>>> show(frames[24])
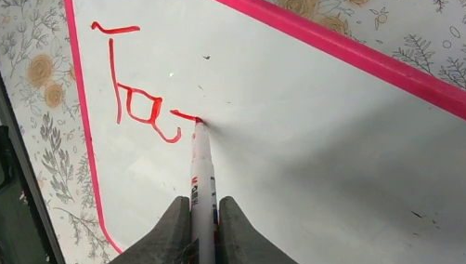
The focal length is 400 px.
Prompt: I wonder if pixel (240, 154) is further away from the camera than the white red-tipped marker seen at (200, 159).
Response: yes

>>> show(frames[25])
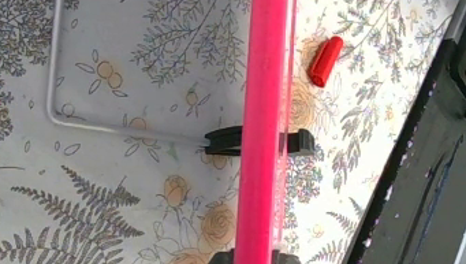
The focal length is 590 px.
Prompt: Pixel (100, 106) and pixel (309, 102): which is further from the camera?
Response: pixel (309, 102)

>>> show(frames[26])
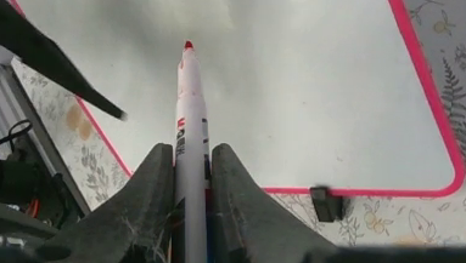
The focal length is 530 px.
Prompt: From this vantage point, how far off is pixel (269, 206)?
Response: approx. 9.8 cm

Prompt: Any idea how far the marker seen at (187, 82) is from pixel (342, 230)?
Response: approx. 30.8 cm

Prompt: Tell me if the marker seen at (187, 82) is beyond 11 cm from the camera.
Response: yes

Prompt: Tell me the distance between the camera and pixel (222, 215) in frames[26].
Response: approx. 9.5 cm

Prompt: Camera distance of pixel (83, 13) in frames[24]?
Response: approx. 20.9 cm

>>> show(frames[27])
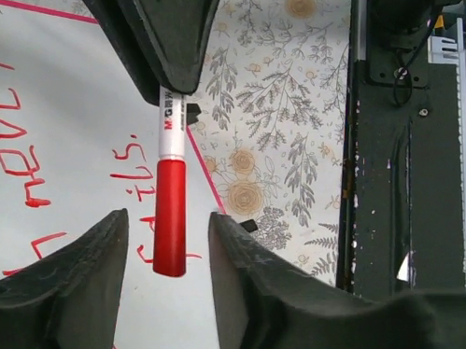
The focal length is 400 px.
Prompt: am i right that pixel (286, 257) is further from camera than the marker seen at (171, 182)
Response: yes

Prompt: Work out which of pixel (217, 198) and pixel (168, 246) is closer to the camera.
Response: pixel (168, 246)

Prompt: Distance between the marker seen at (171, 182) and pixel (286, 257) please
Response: approx. 33.6 cm

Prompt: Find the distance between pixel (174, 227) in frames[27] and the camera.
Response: approx. 14.0 cm

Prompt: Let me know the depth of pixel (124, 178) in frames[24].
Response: approx. 27.5 cm

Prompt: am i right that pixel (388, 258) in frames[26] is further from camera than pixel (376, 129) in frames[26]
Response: no

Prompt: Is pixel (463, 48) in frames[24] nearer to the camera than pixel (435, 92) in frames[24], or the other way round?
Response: pixel (435, 92) in frames[24]

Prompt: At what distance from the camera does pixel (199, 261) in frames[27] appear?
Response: approx. 37.0 cm

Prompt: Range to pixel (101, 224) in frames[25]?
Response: approx. 32.3 cm

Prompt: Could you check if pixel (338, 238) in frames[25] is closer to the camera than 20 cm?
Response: no

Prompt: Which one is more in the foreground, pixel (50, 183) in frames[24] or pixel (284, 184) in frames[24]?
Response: pixel (284, 184) in frames[24]

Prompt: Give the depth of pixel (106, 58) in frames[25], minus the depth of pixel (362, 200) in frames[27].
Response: -14.9 cm

